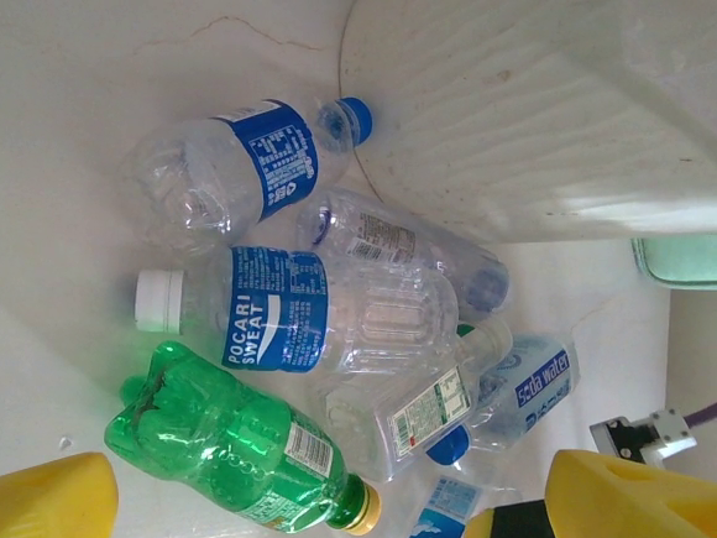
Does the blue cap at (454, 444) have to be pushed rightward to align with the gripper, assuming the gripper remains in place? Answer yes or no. no
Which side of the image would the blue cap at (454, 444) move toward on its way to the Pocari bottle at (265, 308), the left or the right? left
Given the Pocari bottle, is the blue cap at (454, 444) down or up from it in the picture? down
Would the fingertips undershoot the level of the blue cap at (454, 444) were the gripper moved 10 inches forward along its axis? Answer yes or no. no
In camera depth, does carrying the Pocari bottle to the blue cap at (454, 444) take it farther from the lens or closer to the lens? farther
